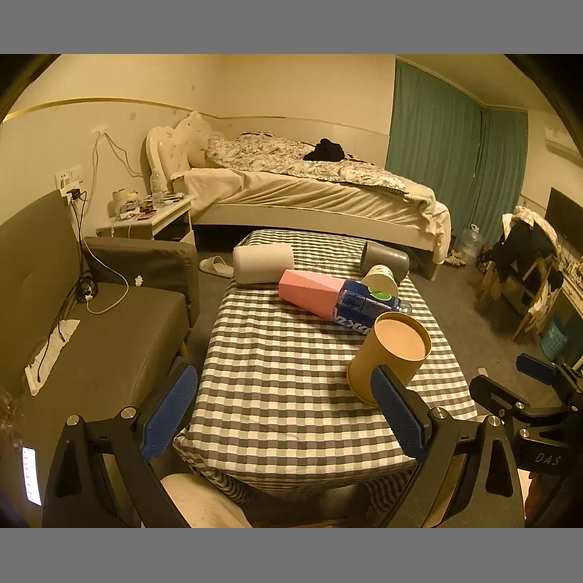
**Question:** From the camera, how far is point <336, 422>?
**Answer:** 21.9 centimeters

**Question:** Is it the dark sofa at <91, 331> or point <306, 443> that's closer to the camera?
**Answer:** point <306, 443>

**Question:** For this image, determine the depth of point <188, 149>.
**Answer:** 130.1 centimeters

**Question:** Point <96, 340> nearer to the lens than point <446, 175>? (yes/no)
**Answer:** yes

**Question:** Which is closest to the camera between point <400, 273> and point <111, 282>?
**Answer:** point <400, 273>

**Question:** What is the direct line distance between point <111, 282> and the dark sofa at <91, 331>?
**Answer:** 26.8 centimeters

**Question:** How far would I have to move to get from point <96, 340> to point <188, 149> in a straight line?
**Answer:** 153.9 centimeters

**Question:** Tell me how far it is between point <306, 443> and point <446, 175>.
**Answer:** 350.7 centimeters

